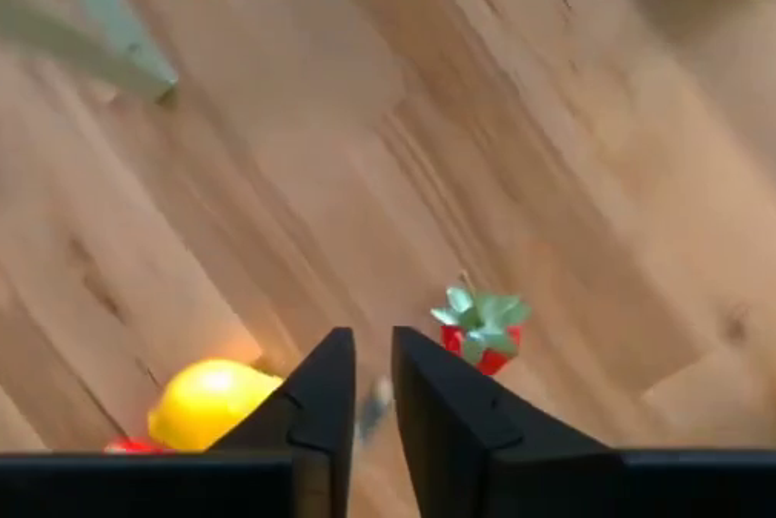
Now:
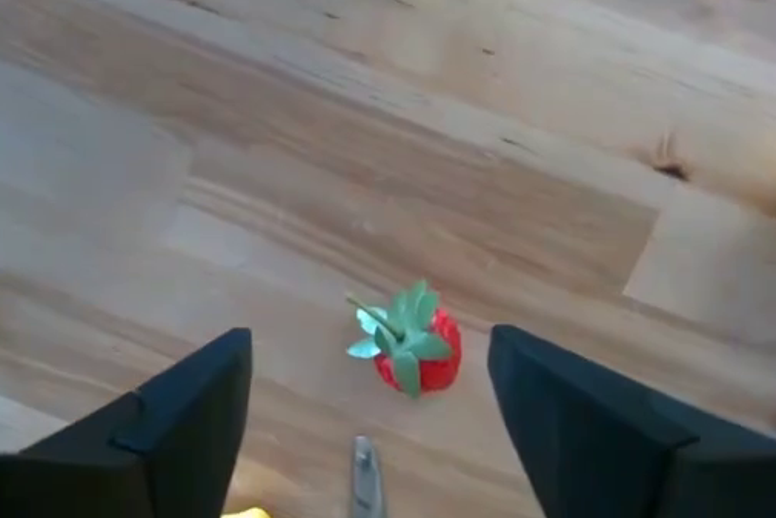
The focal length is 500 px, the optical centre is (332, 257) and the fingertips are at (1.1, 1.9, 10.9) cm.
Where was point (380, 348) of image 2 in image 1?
[460, 322]
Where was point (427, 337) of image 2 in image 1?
[501, 335]
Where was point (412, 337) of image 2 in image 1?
[490, 329]
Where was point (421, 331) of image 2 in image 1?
[499, 329]
